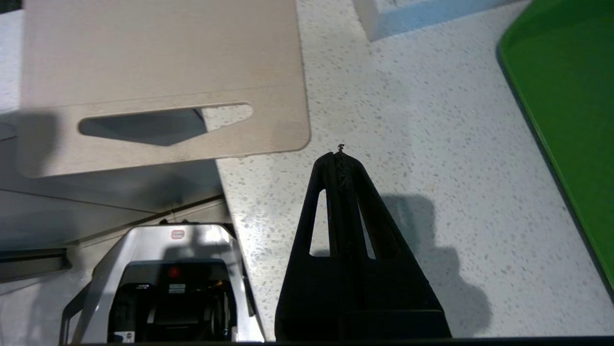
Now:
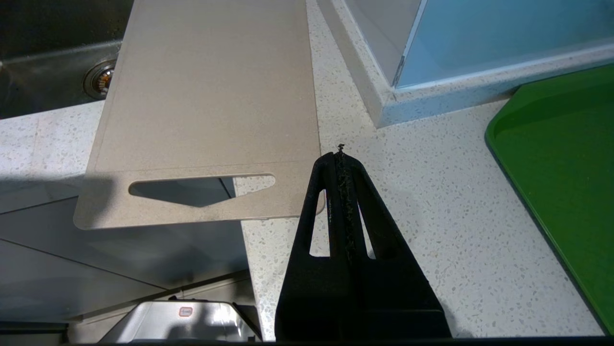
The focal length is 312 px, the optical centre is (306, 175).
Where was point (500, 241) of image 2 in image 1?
[501, 172]
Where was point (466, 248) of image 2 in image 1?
[464, 180]
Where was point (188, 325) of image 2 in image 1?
[181, 246]
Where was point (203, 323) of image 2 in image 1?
[196, 244]
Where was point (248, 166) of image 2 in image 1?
[219, 94]
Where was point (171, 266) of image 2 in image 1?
[156, 194]
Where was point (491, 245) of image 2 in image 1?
[492, 176]
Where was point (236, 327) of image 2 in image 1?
[228, 244]
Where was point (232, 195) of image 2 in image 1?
[205, 127]
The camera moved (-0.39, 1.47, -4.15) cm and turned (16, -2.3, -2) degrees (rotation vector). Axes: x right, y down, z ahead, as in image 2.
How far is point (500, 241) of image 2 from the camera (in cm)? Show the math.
Same point in image 1: (501, 172)
Lens distortion: small
With the camera's turn undone = (501, 172) rotated by (-16, 2.3, 2) degrees = (526, 270)
Shift in y = 270 − 241 = 29 px
Pixels from centre = 270 − 175 = 95 px
Depth = (focal length × move down − pixels from centre × move ahead) / shift = (312 × 1.47 − 95 × (-4.15)) / 29 = (458.64 − (-394.25)) / 29 = 852.89 / 29 = 29.4 cm
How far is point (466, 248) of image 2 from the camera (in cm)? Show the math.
Same point in image 1: (464, 180)
Lens distortion: small
With the camera's turn undone = (464, 180) rotated by (-16, 2.3, 2) degrees = (486, 277)
Shift in y = 277 − 248 = 29 px
Pixels from centre = 277 − 175 = 102 px
Depth = (focal length × move down − pixels from centre × move ahead) / shift = (312 × 1.47 − 102 × (-4.15)) / 29 = (458.64 − (-423.3)) / 29 = 881.94 / 29 = 30.4 cm
